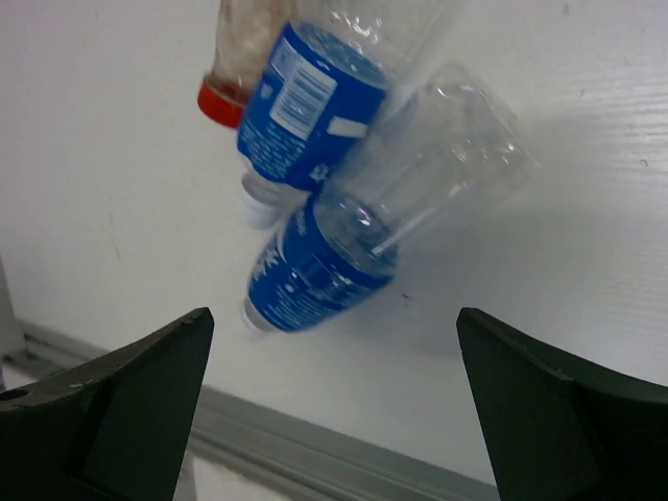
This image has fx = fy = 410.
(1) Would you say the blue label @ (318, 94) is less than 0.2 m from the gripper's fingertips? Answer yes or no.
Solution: Yes
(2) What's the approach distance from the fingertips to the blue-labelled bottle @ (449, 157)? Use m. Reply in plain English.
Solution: Looks like 0.108 m.
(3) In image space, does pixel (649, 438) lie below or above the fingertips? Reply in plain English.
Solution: In the shot, pixel (649, 438) is below the fingertips.
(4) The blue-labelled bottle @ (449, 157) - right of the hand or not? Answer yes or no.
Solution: Yes
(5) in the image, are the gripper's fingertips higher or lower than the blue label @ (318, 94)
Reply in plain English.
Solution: In the image, the gripper's fingertips appear lower than the blue label @ (318, 94).
